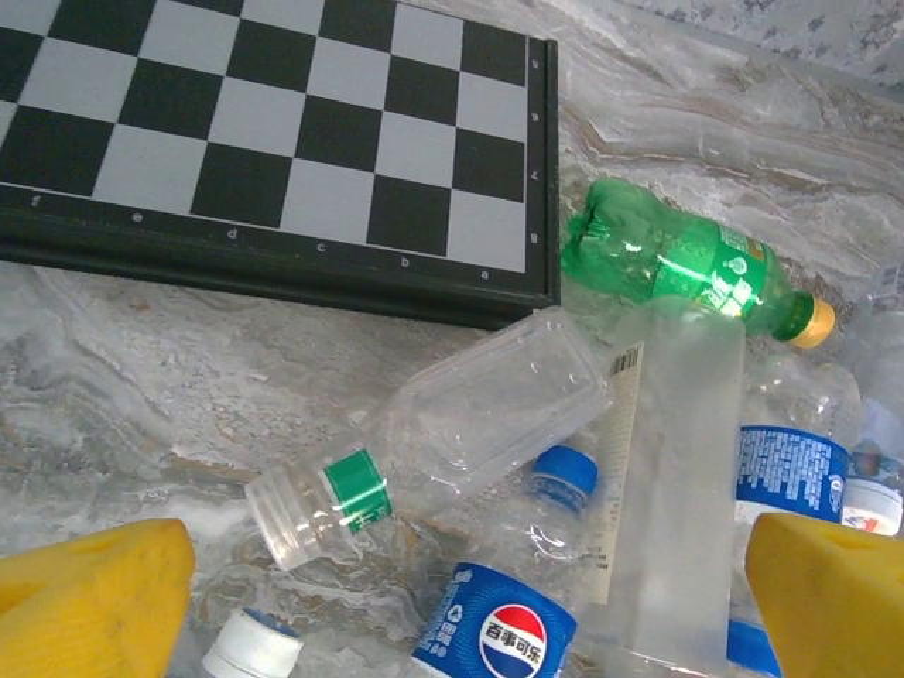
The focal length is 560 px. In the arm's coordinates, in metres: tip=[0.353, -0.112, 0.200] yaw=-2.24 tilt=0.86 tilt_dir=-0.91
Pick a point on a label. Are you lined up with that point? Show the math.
Label: at (356, 480)
Spot straight below the gripper: (361, 555)
Error right in the picture ≈ -0.008 m
Error up in the picture ≈ 0.028 m
Picture right, in the arm's axes = (cos(yaw), sin(yaw)) = (cos(-2.24), sin(-2.24)) = (-0.620, -0.784)
Picture up, in the arm's axes = (-sin(yaw), cos(yaw)) = (0.784, -0.620)
Move = error right × picture right + error up × picture up = -0.008 × (-0.620, -0.784) + 0.028 × (0.784, -0.620) = (0.027, -0.011) m
New position = tip + move = (0.353, -0.112) + (0.027, -0.011) = (0.380, -0.123) m
Length of the move = √(0.027² + (-0.011)²) = 0.029 m
Lined up (within 0.02 m)? 0.029 ≥ 0.02, so no
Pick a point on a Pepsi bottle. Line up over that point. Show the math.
Pepsi bottle: at (503, 622)
Spot straight below the gripper: (361, 555)
Error right in the picture ≈ 0.050 m
Error up in the picture ≈ -0.024 m
Picture right, in the arm's axes = (cos(yaw), sin(yaw)) = (cos(-2.24), sin(-2.24)) = (-0.620, -0.784)
Picture up, in the arm's axes = (-sin(yaw), cos(yaw)) = (0.784, -0.620)
Move = error right × picture right + error up × picture up = 0.050 × (-0.620, -0.784) + (-0.024) × (0.784, -0.620) = (-0.050, -0.024) m
New position = tip + move = (0.353, -0.112) + (-0.050, -0.024) = (0.303, -0.136) m
Length of the move = √((-0.050)² + (-0.024)²) = 0.055 m
Lined up before moving (within 0.02 m)? 0.055 ≥ 0.02, so no
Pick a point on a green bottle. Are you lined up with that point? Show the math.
Green bottle: at (636, 247)
Spot straight below the gripper: (361, 555)
Error right in the picture ≈ 0.128 m
Error up in the picture ≈ 0.151 m
Picture right, in the arm's axes = (cos(yaw), sin(yaw)) = (cos(-2.24), sin(-2.24)) = (-0.620, -0.784)
Picture up, in the arm's axes = (-sin(yaw), cos(yaw)) = (0.784, -0.620)
Move = error right × picture right + error up × picture up = 0.128 × (-0.620, -0.784) + 0.151 × (0.784, -0.620) = (0.039, -0.194) m
New position = tip + move = (0.353, -0.112) + (0.039, -0.194) = (0.392, -0.306) m
Length of the move = √(0.039² + (-0.194)²) = 0.198 m
Lined up (within 0.02 m)? 0.198 ≥ 0.02, so no
